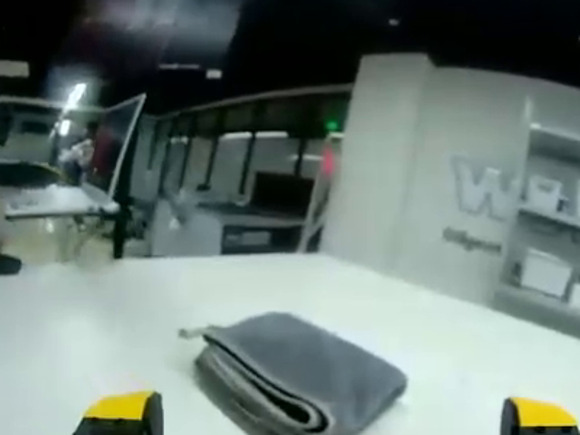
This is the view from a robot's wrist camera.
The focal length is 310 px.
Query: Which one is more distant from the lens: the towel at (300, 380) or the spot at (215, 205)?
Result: The farther one is the spot at (215, 205).
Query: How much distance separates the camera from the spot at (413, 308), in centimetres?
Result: I'd say 72.0 centimetres.
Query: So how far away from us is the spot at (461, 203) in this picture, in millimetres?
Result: Roughly 2322 millimetres from the viewpoint.
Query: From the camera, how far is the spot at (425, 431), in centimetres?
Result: That's 25.4 centimetres.
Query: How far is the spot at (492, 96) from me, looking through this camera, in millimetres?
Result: It's 2261 millimetres away.
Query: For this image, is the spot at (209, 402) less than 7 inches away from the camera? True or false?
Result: false
